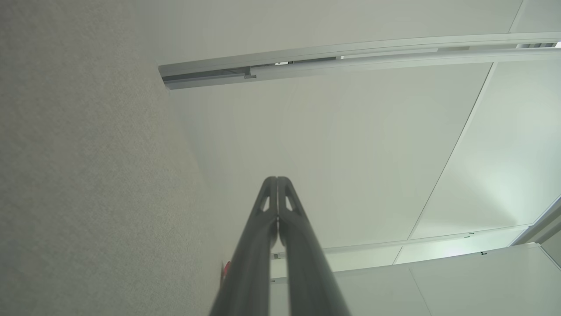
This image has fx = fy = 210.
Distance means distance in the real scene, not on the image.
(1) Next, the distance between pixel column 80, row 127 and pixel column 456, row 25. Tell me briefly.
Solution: ~853 millimeters
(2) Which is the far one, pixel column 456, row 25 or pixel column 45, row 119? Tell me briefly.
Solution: Pixel column 456, row 25 is further away.
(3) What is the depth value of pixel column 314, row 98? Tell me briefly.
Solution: Maybe 682 millimeters.
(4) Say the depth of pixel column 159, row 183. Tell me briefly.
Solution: It's roughly 277 millimeters from the lens.
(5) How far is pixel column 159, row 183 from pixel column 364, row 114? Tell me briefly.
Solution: They're about 664 millimeters apart.
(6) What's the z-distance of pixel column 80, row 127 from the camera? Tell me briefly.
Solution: 167 millimeters or so.
